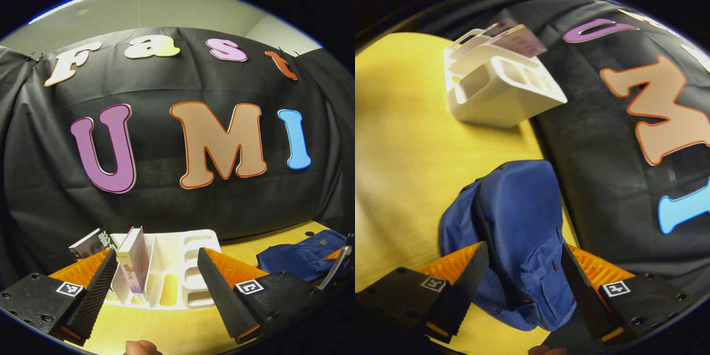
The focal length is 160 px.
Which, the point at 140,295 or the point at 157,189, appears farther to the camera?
the point at 157,189

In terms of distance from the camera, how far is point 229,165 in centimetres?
51.6

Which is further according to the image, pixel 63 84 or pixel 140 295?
pixel 63 84

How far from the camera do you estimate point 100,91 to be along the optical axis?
1.515ft

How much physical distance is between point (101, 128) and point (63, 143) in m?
0.192

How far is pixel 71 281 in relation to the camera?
6.3 centimetres

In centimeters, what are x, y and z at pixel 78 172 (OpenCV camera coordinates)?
(-38.3, -2.3, 52.8)

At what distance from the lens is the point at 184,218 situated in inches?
22.51

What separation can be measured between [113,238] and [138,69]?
0.719 meters

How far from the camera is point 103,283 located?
8.1 cm

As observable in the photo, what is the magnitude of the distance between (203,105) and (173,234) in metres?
0.475

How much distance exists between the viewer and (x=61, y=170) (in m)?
0.510

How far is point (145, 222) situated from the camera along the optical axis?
22.81 inches

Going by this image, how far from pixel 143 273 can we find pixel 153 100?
0.613 meters

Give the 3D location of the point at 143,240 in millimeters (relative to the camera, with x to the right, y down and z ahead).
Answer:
(-99, 217, 435)

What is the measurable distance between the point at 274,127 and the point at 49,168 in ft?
3.058

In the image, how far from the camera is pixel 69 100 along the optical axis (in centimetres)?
45.8

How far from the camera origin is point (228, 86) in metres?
0.478

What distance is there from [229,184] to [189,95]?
38.2cm

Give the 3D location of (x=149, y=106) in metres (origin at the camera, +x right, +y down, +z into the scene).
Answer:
(-0.088, -0.271, 0.475)

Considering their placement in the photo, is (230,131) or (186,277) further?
(230,131)
